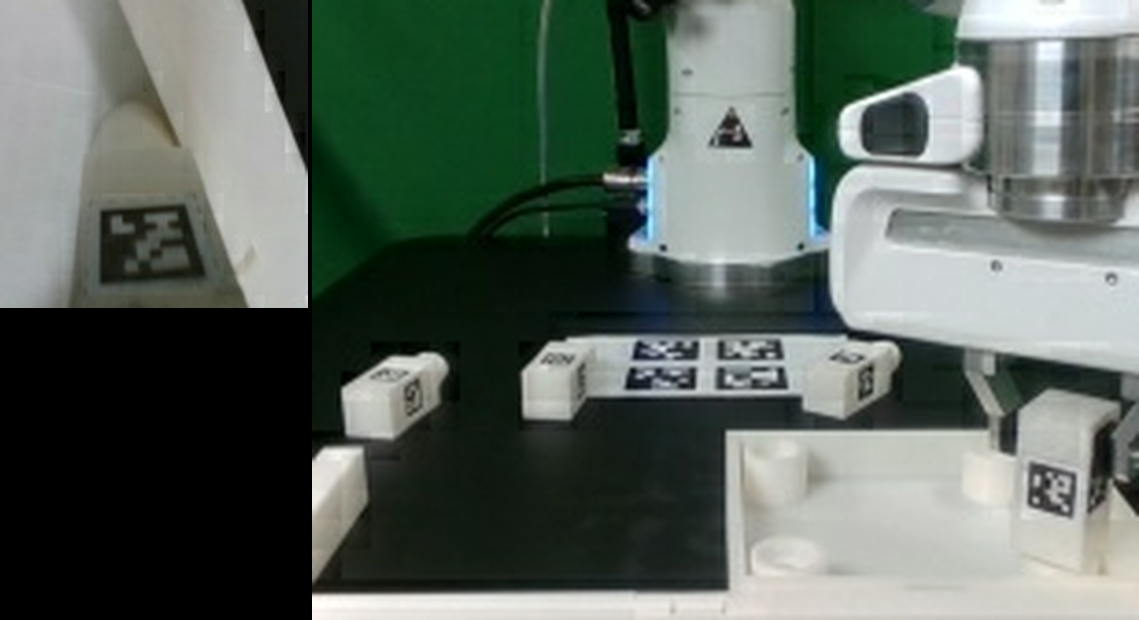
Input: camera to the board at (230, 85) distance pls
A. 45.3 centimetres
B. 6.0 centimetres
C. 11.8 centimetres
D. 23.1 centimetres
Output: C
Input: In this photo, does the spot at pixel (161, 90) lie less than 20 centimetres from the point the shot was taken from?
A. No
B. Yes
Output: B
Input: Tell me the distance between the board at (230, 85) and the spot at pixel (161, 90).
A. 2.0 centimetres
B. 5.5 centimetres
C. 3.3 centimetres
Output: A
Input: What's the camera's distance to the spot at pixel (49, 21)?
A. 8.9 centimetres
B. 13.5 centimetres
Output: B
